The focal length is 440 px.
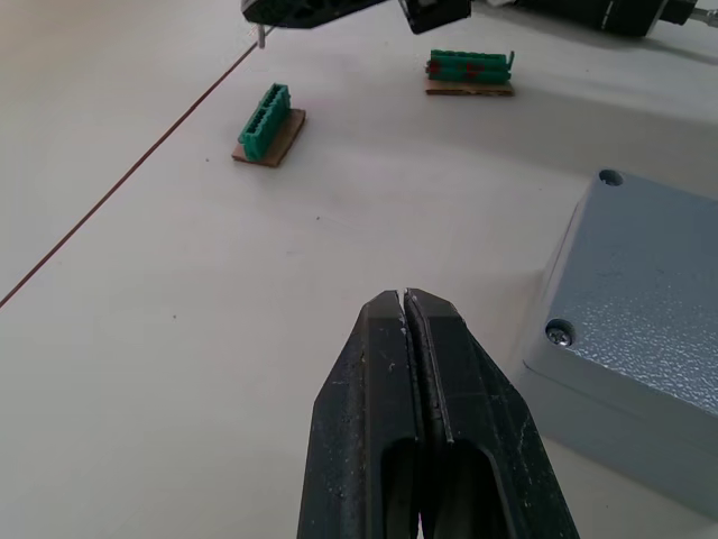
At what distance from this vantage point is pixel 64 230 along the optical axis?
0.20 metres

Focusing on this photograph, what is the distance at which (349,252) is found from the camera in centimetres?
19.4

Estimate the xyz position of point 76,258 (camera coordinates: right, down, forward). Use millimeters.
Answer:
(-128, -4, 195)

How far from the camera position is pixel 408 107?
255 mm

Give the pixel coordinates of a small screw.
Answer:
(260, 35)

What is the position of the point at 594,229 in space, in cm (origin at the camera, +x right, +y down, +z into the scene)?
(7.0, -1.1, 13.1)

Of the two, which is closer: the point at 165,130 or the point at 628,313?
the point at 628,313

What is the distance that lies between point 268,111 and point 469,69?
0.391 ft

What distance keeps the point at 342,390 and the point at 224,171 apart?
0.18 metres

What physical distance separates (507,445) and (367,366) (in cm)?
2.3

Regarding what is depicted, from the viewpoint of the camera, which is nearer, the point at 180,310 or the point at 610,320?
the point at 610,320

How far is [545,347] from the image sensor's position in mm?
109

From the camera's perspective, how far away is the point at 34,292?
186 mm

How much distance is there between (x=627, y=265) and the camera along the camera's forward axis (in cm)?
12.3

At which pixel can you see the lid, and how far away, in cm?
[641,270], 12.2 cm

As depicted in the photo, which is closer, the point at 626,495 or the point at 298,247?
the point at 626,495

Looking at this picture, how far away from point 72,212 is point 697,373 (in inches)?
9.83

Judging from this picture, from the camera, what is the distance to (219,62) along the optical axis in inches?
11.22

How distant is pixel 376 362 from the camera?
69mm
